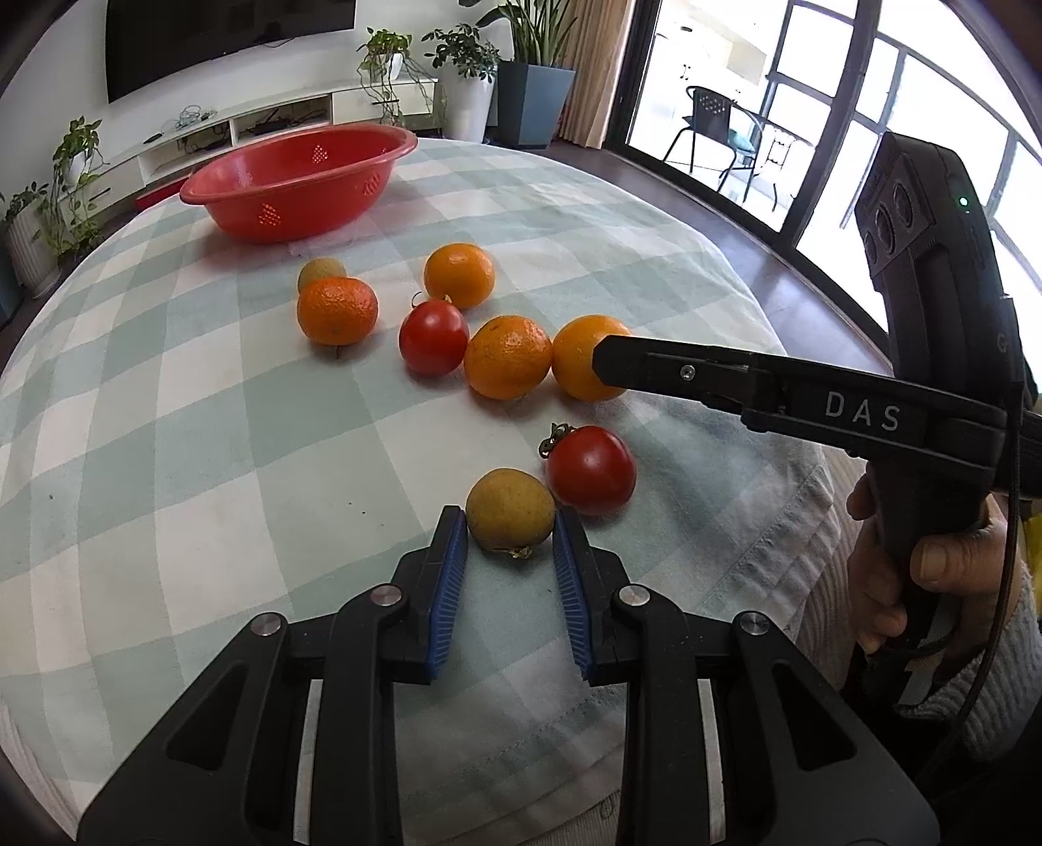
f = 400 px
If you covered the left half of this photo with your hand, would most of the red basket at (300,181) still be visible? no
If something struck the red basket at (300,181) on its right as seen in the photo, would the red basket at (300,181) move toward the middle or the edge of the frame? the edge
